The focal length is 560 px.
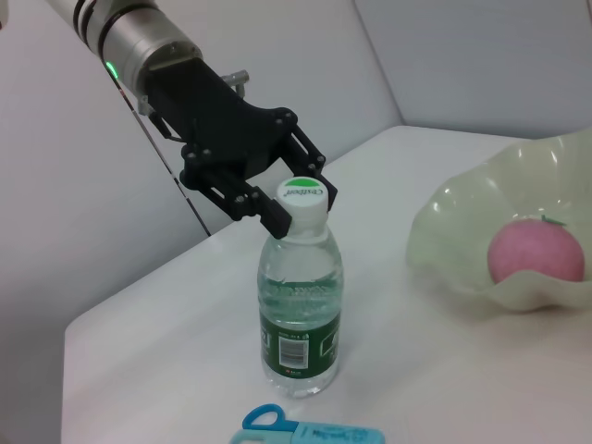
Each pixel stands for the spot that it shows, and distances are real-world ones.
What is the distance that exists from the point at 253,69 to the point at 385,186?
281 millimetres

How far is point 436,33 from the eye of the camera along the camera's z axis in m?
0.72

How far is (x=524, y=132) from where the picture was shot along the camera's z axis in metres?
0.68

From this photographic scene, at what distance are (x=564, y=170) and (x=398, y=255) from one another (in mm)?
168

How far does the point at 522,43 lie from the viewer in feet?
1.97

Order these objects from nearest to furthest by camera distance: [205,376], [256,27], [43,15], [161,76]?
[161,76], [205,376], [43,15], [256,27]

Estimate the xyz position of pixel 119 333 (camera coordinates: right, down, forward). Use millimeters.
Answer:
(-225, 136, 697)

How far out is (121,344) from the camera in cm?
66.9

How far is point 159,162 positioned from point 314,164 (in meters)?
0.49

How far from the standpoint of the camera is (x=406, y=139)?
2.768 feet

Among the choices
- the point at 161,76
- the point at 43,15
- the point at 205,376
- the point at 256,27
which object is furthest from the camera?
the point at 256,27

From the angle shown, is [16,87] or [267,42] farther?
[267,42]

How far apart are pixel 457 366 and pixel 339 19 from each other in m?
0.62

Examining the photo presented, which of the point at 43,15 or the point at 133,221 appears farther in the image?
the point at 133,221

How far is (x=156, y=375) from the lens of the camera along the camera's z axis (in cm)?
56.8

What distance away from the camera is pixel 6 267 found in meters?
0.78

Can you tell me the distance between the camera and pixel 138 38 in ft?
1.23

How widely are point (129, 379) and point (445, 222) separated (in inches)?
14.13

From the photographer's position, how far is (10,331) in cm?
80.1

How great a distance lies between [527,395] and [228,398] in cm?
24.5

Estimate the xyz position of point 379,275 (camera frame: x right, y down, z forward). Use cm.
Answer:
(7.5, 5.1, 54.4)

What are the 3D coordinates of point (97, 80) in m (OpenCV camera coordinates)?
(-0.282, -0.196, 0.778)

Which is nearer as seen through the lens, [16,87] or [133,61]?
[133,61]
